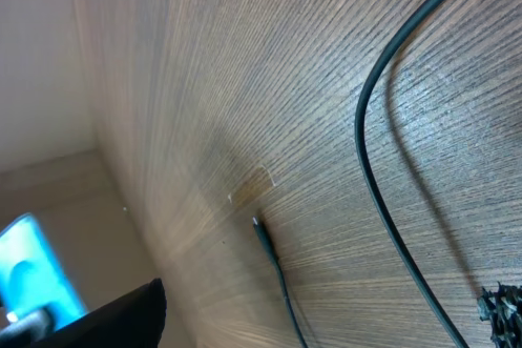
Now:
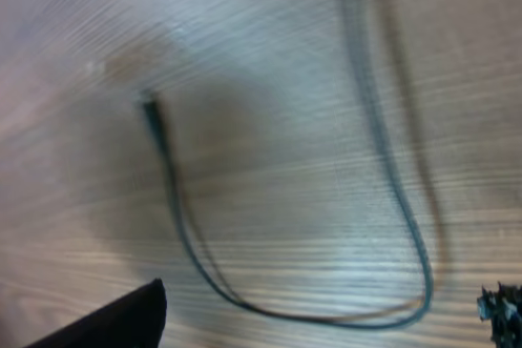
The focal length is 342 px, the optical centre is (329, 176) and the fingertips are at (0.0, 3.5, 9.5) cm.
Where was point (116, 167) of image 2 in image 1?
[252, 269]
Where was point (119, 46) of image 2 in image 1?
[242, 184]
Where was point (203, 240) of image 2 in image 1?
[315, 336]
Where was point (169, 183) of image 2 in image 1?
[282, 285]
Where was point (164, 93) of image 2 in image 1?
[268, 215]
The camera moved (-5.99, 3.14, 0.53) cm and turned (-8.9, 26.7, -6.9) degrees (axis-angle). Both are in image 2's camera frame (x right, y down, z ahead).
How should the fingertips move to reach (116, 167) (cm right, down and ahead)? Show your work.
In image 1: (252, 269)
Lens distortion: small
With the camera's turn undone = (252, 269) rotated by (8.9, -26.7, 6.9) degrees = (44, 207)
Shift in x = 44 - 116 = -72 px
Pixels from centre = 44 - 329 = -285 px
Depth = (focal length × move right - pixels from centre × move ahead) / shift = (342 × (-5.99) - (-285) × 0.53) / (-72) = (-2048.58 - (-151.05)) / (-72) = -1897.53 / (-72) = 26.4 cm
Right of the camera ≈ -16.7 cm
Down from the camera ≈ -0.7 cm
From the fingertips = (right, down, depth) - fingertips = (-16.7, -0.7, 26.4) - (0.0, 3.5, 9.5) = (-16.7, -4.2, 16.9) cm
Between the fingers? no
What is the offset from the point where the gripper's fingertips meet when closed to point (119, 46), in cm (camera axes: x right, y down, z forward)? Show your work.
In image 1: (242, 184)
Lens distortion: small
With the camera's turn undone = (242, 184) rotated by (8.9, -26.7, 6.9) degrees = (33, 99)
Shift in x = 33 - 119 = -86 px
Pixels from centre = 33 - 329 = -296 px
Depth = (focal length × move right - pixels from centre × move ahead) / shift = (342 × (-5.99) - (-296) × 0.53) / (-86) = (-2048.58 - (-156.88)) / (-86) = -1891.7 / (-86) = 22.0 cm
Right of the camera ≈ -13.7 cm
Down from the camera ≈ -8.5 cm
From the fingertips = (right, down, depth) - fingertips = (-13.7, -8.5, 22.0) - (0.0, 3.5, 9.5) = (-13.7, -12.0, 12.5) cm
Between the fingers? no
